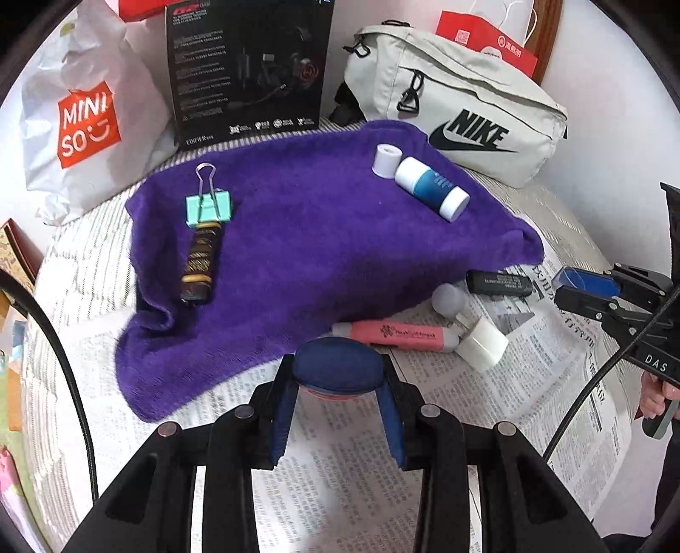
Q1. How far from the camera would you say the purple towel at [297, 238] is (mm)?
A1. ~207 mm.

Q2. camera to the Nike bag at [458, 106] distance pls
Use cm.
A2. ~25.6 cm.

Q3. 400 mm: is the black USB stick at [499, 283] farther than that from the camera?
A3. No.

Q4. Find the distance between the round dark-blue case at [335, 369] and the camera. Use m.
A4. ~0.099 m.

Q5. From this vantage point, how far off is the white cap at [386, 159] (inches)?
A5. ~10.1 in.

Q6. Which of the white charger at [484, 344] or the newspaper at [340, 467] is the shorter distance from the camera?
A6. The newspaper.

